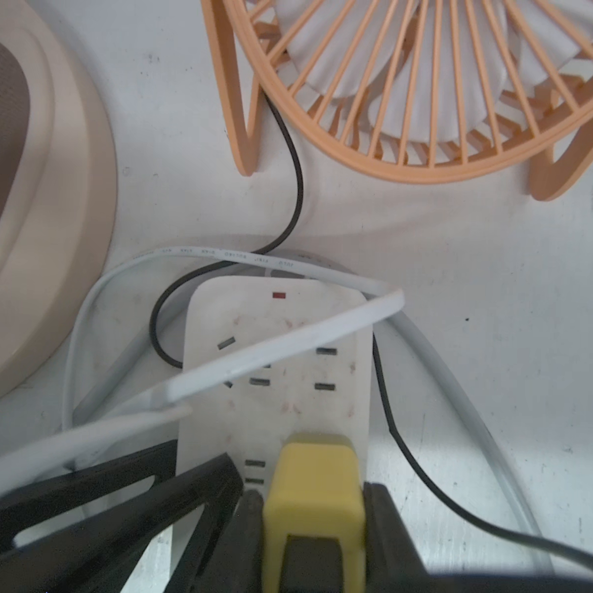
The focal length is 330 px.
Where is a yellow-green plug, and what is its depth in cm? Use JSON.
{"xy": [316, 462], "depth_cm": 9.4}
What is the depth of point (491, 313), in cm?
15.6
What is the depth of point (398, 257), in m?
0.161
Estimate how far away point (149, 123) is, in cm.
17.8
